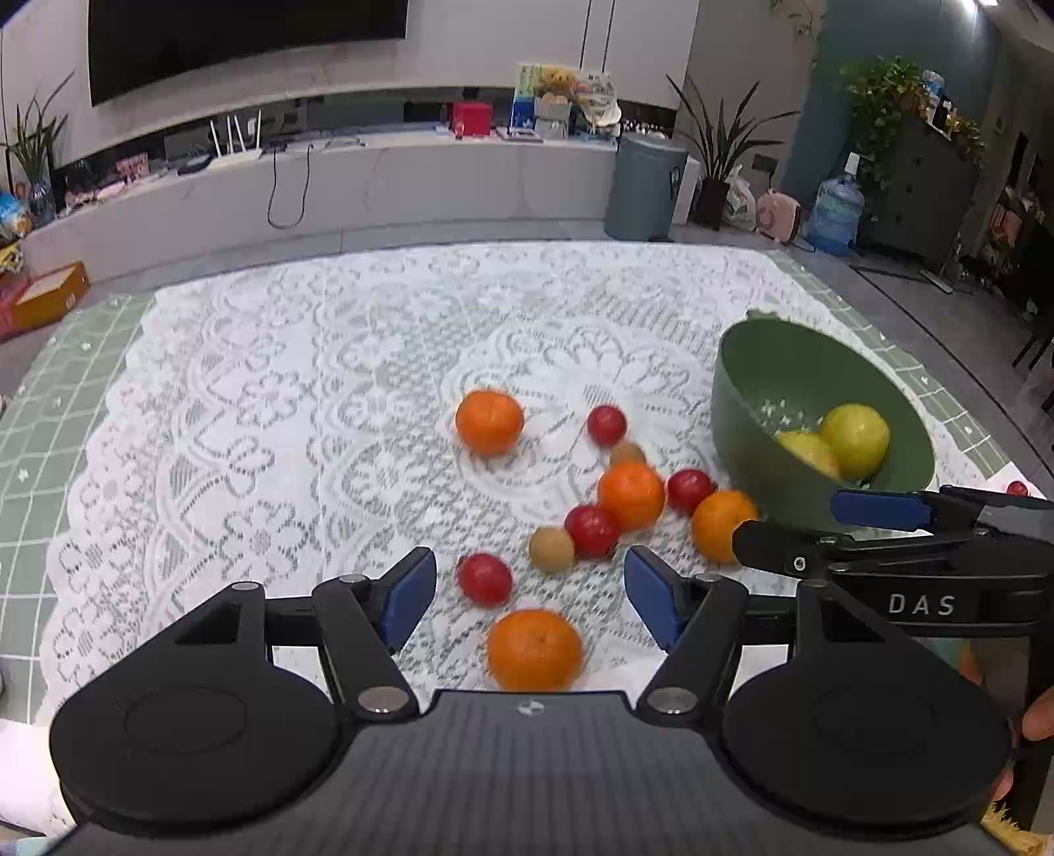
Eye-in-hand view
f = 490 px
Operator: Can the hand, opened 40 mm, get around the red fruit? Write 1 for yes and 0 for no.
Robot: 1
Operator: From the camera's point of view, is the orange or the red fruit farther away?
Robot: the red fruit
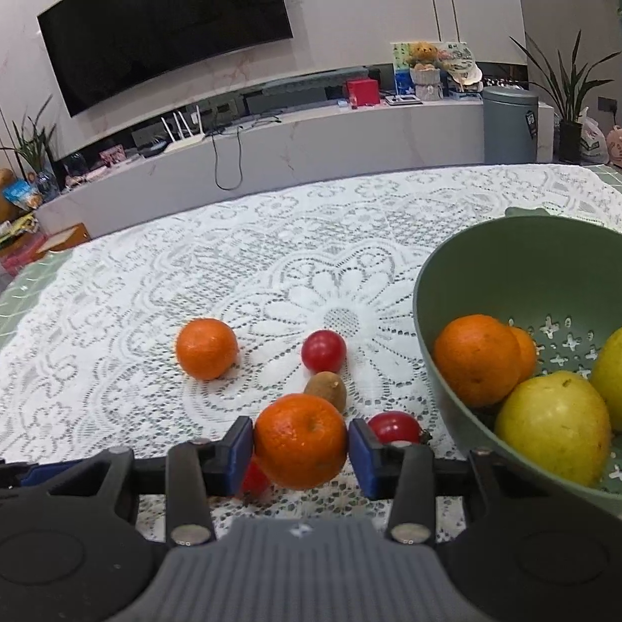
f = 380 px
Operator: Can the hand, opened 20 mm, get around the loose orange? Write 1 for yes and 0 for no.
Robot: 0
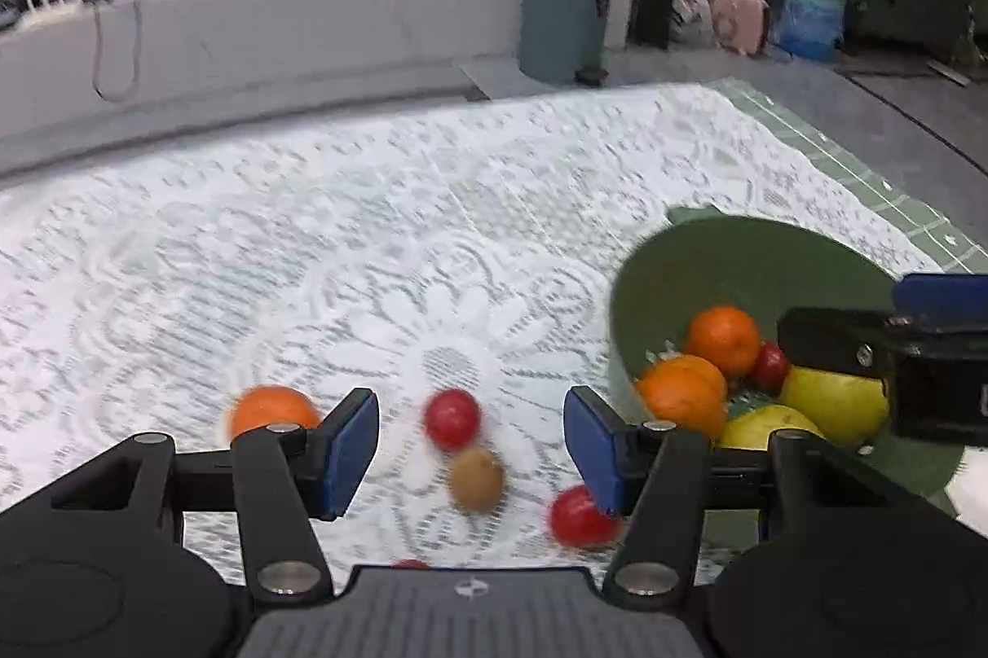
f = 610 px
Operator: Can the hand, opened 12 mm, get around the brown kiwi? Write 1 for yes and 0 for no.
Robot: 0
